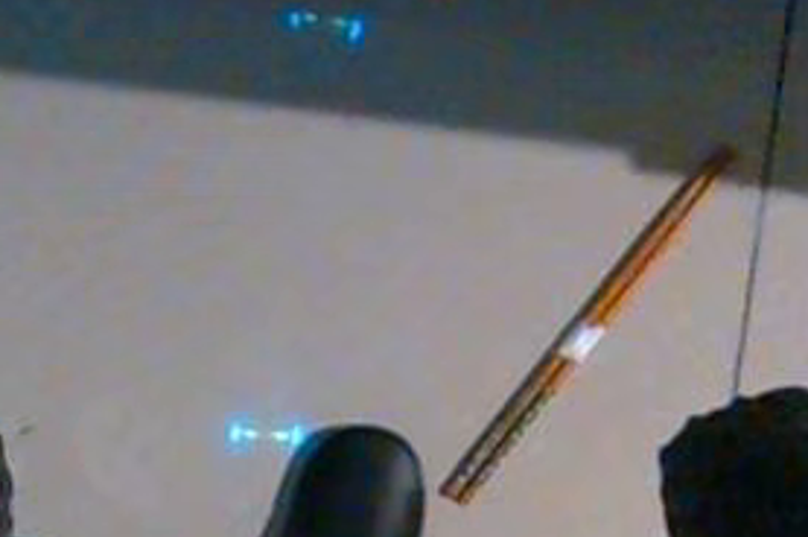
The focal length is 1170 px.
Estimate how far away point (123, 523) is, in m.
0.62
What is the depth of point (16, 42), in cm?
63.6
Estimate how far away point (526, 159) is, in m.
0.60
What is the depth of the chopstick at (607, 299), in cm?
59.7
